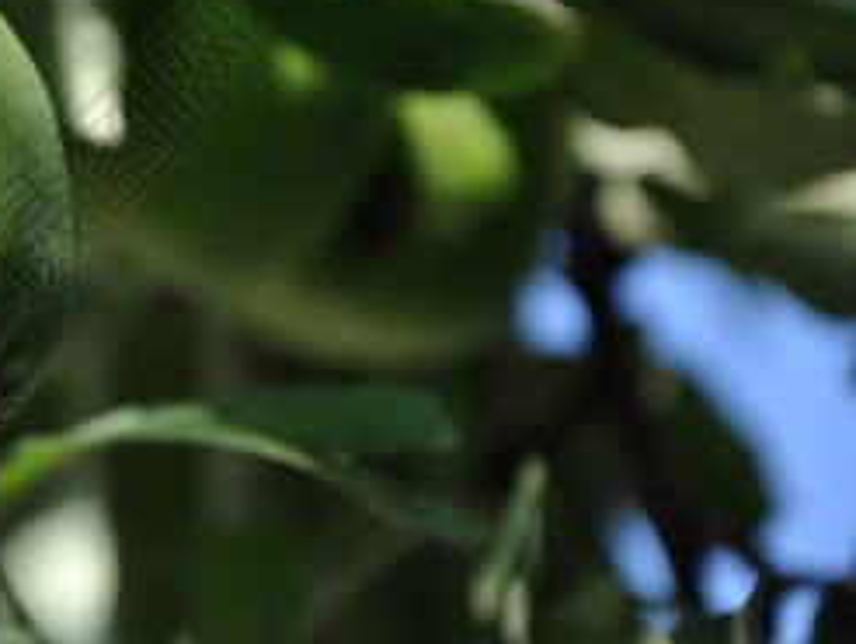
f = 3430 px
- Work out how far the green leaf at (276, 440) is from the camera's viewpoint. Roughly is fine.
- about 54 centimeters
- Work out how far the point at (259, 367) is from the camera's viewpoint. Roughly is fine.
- about 74 centimeters
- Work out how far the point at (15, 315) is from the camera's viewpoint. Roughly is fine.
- about 41 centimeters
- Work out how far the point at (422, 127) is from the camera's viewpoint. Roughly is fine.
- about 65 centimeters
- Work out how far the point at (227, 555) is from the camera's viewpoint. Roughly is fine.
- about 68 centimeters
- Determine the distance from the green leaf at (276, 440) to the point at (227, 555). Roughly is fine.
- about 14 centimeters
